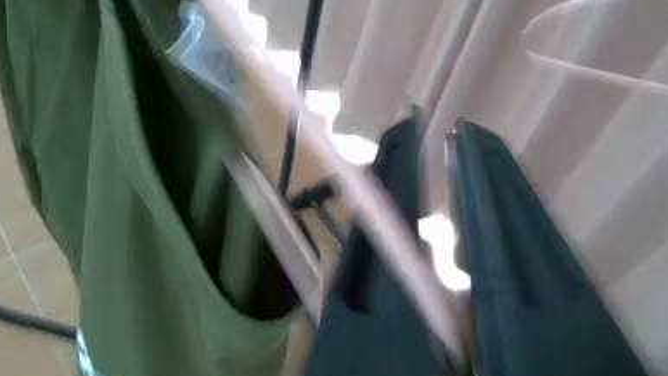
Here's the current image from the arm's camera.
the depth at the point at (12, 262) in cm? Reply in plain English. The point at (12, 262) sits about 117.5 centimetres away.
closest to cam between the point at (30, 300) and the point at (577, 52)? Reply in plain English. That would be the point at (577, 52).
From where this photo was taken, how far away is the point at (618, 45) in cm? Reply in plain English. 64.9 centimetres from the camera.
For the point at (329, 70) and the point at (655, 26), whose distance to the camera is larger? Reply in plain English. The point at (329, 70) is the more distant one.
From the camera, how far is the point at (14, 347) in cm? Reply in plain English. 109.4 centimetres or so.
